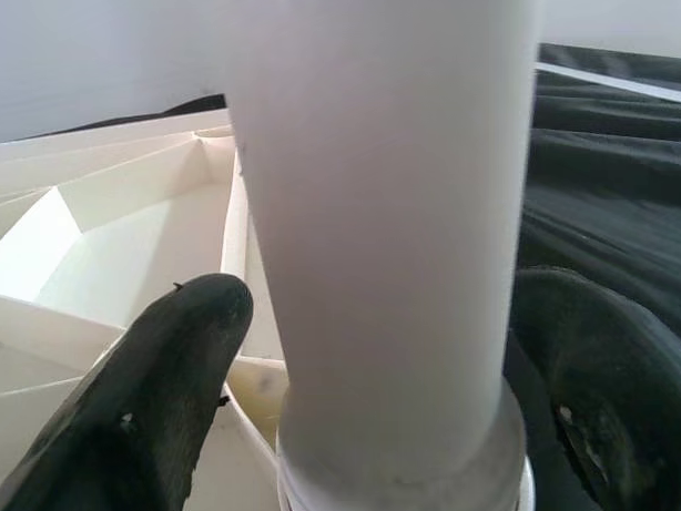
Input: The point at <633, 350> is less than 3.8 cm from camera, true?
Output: no
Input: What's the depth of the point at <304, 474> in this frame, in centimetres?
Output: 7.8 cm
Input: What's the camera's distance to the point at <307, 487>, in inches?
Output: 3.0 in
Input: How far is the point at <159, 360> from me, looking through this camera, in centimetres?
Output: 6.6 cm
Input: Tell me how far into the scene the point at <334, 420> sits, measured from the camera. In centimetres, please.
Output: 7.0 cm
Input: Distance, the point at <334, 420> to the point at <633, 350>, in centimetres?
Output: 4.5 cm
